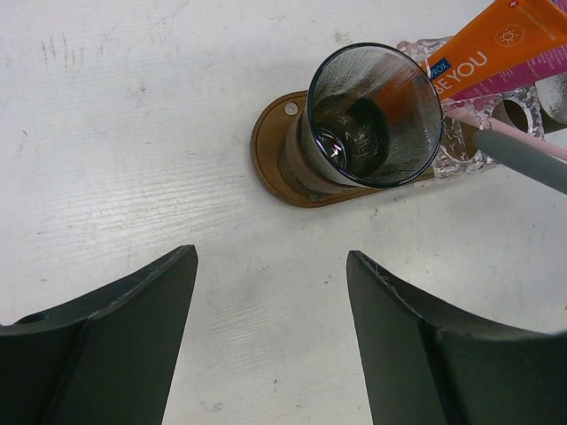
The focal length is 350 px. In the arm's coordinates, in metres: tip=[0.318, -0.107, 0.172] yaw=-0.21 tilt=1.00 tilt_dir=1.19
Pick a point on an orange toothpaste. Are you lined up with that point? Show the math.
Orange toothpaste: pixel (512, 31)
Spot straight below the gripper: (231, 252)
Offset right in the picture ≈ 0.133 m
Offset up in the picture ≈ 0.122 m
Picture right, in the arm's axes = (cos(yaw), sin(yaw)) = (cos(-0.21), sin(-0.21)) = (0.978, -0.208)
Picture up, in the arm's axes = (-sin(yaw), cos(yaw)) = (0.208, 0.978)
Move = offset right · picture right + offset up · picture up = 0.133 · (0.978, -0.208) + 0.122 · (0.208, 0.978) = (0.155, 0.092) m
Target = tip + move = (0.318, -0.107) + (0.155, 0.092) = (0.473, -0.015) m
Distance to move = √(0.155² + 0.092²) = 0.180 m
Lined up (within 0.02 m)? 0.180 ≥ 0.02, so no
